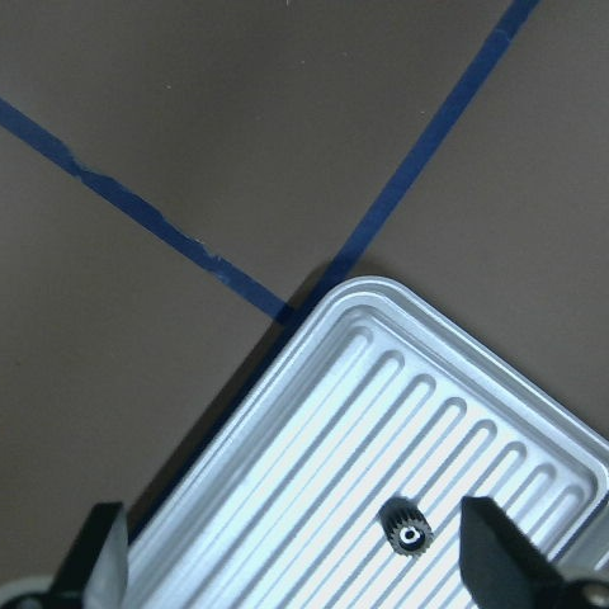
[INFO] the small black bearing gear seen at column 409, row 532 breadth: 2.1 centimetres
[INFO] the small black bearing gear seen at column 409, row 532 camera distance: 29.8 centimetres
